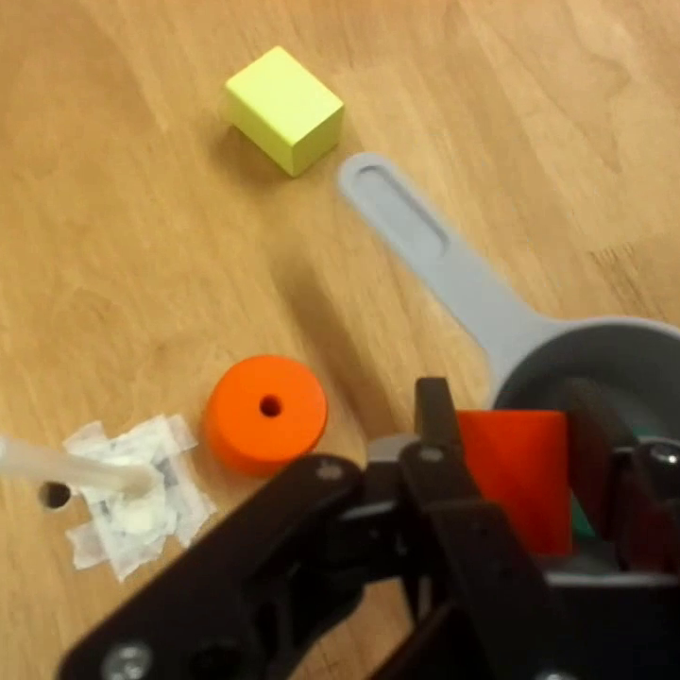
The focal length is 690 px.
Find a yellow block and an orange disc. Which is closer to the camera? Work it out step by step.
Yellow block: at (283, 103), depth ≈ 25.0 cm
Orange disc: at (262, 429), depth ≈ 21.6 cm
Compare the depths: 21.6 < 25.0
Answer: orange disc
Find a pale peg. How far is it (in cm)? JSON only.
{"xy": [74, 469], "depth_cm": 16.3}
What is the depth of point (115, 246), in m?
0.246
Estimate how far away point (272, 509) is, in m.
0.109
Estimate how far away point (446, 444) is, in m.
0.132
